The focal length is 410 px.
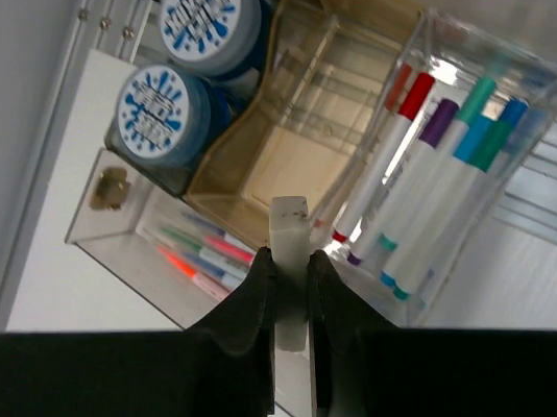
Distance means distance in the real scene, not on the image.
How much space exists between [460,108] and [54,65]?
390 mm

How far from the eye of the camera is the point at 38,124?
43.2 centimetres

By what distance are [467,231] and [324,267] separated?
158 millimetres

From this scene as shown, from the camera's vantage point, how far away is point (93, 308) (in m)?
0.388

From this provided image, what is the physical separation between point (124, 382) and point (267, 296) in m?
0.069

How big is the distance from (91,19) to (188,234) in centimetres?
23.8

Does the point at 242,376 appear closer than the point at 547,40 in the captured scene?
Yes

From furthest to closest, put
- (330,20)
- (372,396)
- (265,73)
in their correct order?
(330,20) > (265,73) > (372,396)

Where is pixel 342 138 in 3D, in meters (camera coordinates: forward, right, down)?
(0.290, 0.046, -0.050)

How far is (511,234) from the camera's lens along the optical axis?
249 mm

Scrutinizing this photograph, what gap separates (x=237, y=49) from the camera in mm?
242

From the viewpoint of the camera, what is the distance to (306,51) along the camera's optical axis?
0.289 m

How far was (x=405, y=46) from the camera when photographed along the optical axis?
0.204m

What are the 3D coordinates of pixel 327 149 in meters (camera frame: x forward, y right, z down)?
(0.293, 0.035, -0.042)

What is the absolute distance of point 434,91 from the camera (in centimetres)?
26.0

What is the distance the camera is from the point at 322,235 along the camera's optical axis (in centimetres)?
28.5

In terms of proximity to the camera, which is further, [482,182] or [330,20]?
[330,20]

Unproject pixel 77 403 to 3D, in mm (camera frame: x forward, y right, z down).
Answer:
(32, -15, 15)

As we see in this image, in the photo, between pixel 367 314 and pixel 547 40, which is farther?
pixel 547 40

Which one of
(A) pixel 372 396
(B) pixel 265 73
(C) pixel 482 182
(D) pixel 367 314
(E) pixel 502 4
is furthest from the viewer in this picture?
(B) pixel 265 73

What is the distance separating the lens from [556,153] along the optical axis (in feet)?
0.808

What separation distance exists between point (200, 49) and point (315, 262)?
170 mm

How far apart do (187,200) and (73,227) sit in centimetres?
10.3
